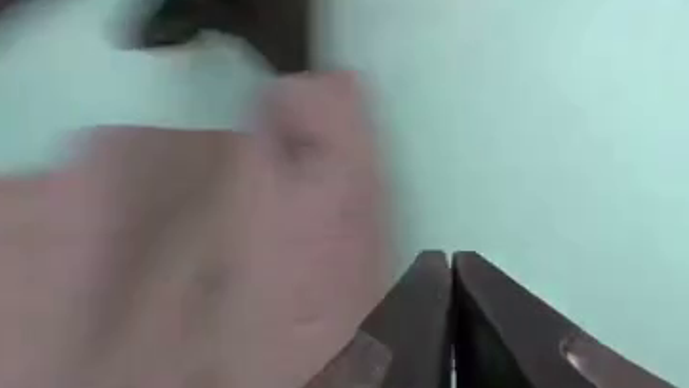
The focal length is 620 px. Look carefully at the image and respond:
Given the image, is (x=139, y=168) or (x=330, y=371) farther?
(x=139, y=168)

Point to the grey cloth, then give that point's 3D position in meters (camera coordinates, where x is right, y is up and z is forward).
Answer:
[157,284], at (-0.082, -0.040, 0.279)

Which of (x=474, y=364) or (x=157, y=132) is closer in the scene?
(x=474, y=364)

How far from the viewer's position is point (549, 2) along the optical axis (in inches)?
13.36

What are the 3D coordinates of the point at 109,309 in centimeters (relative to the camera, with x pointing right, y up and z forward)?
(-10.1, -4.9, 27.5)

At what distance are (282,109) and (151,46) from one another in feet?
0.295

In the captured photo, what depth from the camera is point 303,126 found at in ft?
1.008

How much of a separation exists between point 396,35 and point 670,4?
15.2cm

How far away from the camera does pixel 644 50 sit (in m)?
0.307

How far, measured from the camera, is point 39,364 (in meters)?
0.267

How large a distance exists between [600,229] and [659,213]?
2.7 cm

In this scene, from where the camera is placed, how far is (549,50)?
32.0 centimetres

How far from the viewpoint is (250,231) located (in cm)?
28.3

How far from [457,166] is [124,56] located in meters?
0.218

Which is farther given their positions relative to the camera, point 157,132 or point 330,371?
point 157,132

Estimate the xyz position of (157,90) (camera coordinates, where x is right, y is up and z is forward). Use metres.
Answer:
(-0.106, 0.059, 0.357)

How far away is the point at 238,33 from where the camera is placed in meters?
0.306

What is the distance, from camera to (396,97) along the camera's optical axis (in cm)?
32.1
